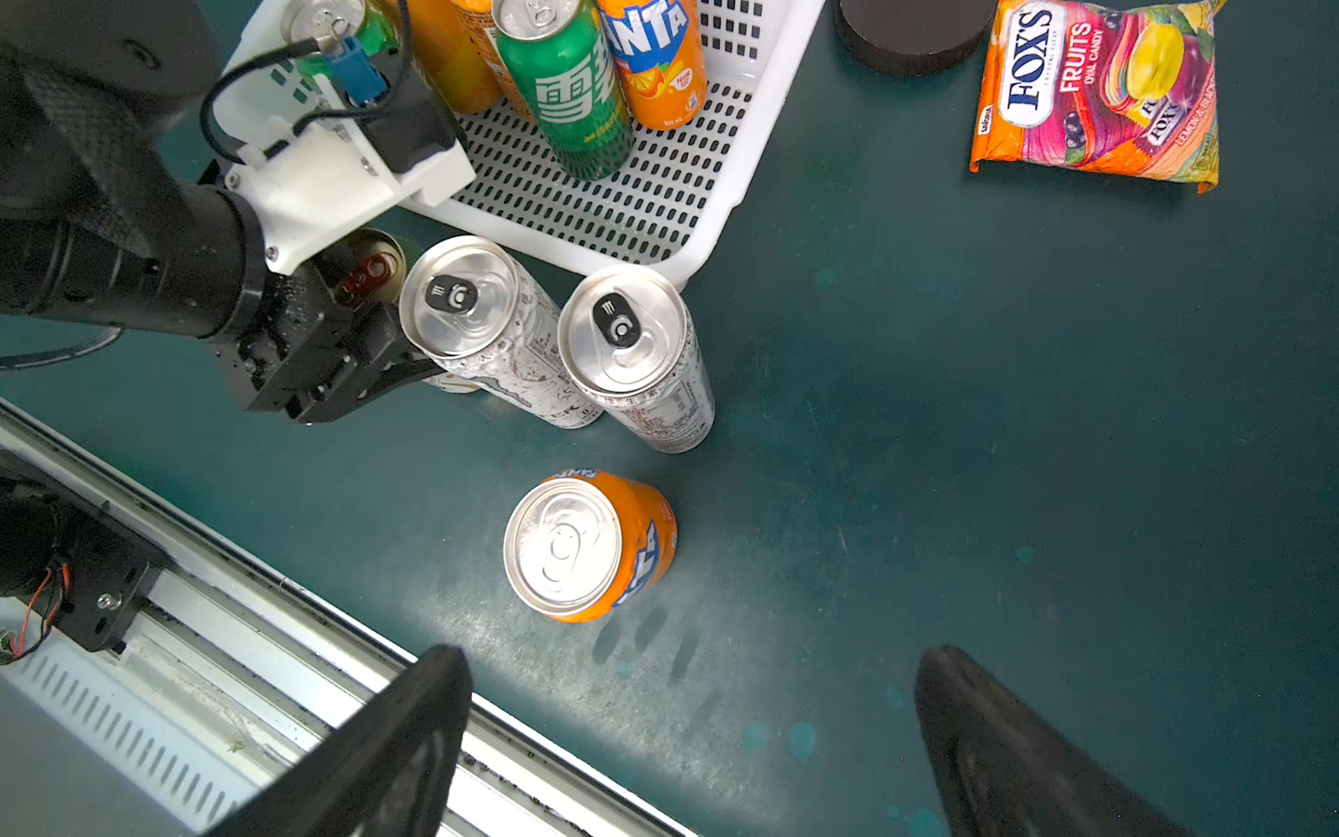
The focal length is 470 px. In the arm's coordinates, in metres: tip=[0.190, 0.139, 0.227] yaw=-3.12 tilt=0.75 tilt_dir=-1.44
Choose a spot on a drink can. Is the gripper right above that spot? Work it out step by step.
Drink can: pixel (593, 530)
Spot straight below the gripper: (719, 594)
Offset right in the picture ~ -0.051 m
Offset up in the picture ~ 0.031 m
Picture right, in the arm's axes = (cos(yaw), sin(yaw)) = (cos(-3.12), sin(-3.12)) = (-1.000, -0.022)
Picture up, in the arm's axes = (-sin(yaw), cos(yaw)) = (0.022, -1.000)
Move = offset right * picture right + offset up * picture up = -0.051 * (-1.000, -0.022) + 0.031 * (0.022, -1.000) = (0.052, -0.030) m
Goal = tip + move = (0.190, 0.139) + (0.052, -0.030) = (0.242, 0.109) m
Distance to move = sqrt(0.052**2 + (-0.030)**2) = 0.060 m
Lined up (within 0.02 m)? 0.060 >= 0.02, so no
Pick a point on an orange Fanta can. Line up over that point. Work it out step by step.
Orange Fanta can: pixel (653, 30)
Spot straight below the gripper: (719, 594)
Offset right in the picture ~ -0.035 m
Offset up in the picture ~ 0.317 m
Picture right, in the arm's axes = (cos(yaw), sin(yaw)) = (cos(-3.12), sin(-3.12)) = (-1.000, -0.022)
Picture up, in the arm's axes = (-sin(yaw), cos(yaw)) = (0.022, -1.000)
Move = offset right * picture right + offset up * picture up = -0.035 * (-1.000, -0.022) + 0.317 * (0.022, -1.000) = (0.042, -0.316) m
Goal = tip + move = (0.190, 0.139) + (0.042, -0.316) = (0.232, -0.177) m
Distance to move = sqrt(0.042**2 + (-0.316)**2) = 0.319 m
Lined up to begin with (within 0.02 m)? 0.319 >= 0.02, so no
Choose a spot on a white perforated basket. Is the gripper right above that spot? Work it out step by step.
White perforated basket: pixel (648, 216)
Spot straight below the gripper: (719, 594)
Offset right in the picture ~ -0.052 m
Offset up in the picture ~ 0.262 m
Picture right, in the arm's axes = (cos(yaw), sin(yaw)) = (cos(-3.12), sin(-3.12)) = (-1.000, -0.022)
Picture up, in the arm's axes = (-sin(yaw), cos(yaw)) = (0.022, -1.000)
Move = offset right * picture right + offset up * picture up = -0.052 * (-1.000, -0.022) + 0.262 * (0.022, -1.000) = (0.058, -0.261) m
Goal = tip + move = (0.190, 0.139) + (0.058, -0.261) = (0.248, -0.122) m
Distance to move = sqrt(0.058**2 + (-0.261)**2) = 0.267 m
Lined up (within 0.02 m)? 0.267 >= 0.02, so no
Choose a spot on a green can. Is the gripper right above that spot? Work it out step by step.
Green can: pixel (551, 39)
Spot straight below the gripper: (719, 594)
Offset right in the picture ~ -0.090 m
Offset up in the picture ~ 0.289 m
Picture right, in the arm's axes = (cos(yaw), sin(yaw)) = (cos(-3.12), sin(-3.12)) = (-1.000, -0.022)
Picture up, in the arm's axes = (-sin(yaw), cos(yaw)) = (0.022, -1.000)
Move = offset right * picture right + offset up * picture up = -0.090 * (-1.000, -0.022) + 0.289 * (0.022, -1.000) = (0.096, -0.287) m
Goal = tip + move = (0.190, 0.139) + (0.096, -0.287) = (0.286, -0.148) m
Distance to move = sqrt(0.096**2 + (-0.287)**2) = 0.303 m
Lined up (within 0.02 m)? 0.303 >= 0.02, so no
